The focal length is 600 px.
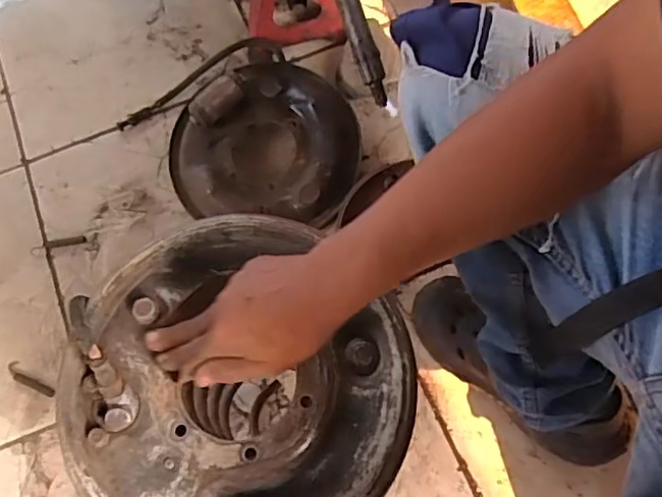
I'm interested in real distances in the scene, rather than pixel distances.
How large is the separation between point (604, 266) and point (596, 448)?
304 millimetres

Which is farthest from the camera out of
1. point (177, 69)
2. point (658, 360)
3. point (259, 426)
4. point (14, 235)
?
point (177, 69)

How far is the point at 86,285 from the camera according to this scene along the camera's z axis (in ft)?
2.723

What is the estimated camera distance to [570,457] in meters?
0.684

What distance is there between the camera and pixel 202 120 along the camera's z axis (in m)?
0.854

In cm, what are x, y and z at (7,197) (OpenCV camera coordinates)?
(-48.3, -7.7, 89.2)

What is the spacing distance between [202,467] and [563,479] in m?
0.471

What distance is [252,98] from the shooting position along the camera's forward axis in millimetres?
877

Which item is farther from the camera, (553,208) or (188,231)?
(188,231)

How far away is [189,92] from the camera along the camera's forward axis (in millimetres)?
953

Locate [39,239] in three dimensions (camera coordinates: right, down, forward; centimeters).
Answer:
(-42.3, -1.2, 86.5)

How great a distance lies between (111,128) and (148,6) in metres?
0.238

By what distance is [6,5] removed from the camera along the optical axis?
1008 mm

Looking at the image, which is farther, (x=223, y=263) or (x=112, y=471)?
(x=223, y=263)

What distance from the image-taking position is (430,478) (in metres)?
0.725

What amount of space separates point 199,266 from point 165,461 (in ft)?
0.519

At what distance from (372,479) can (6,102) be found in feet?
2.817

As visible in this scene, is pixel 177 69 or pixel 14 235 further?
pixel 177 69

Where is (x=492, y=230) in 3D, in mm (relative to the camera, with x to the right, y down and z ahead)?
(104, -11, 391)

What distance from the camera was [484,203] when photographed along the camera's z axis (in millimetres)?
380

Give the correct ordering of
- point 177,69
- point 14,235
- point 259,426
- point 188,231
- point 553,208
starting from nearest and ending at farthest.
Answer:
point 553,208 → point 188,231 → point 259,426 → point 14,235 → point 177,69

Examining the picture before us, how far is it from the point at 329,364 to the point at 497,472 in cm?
35.9

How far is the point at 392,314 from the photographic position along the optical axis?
0.480 meters
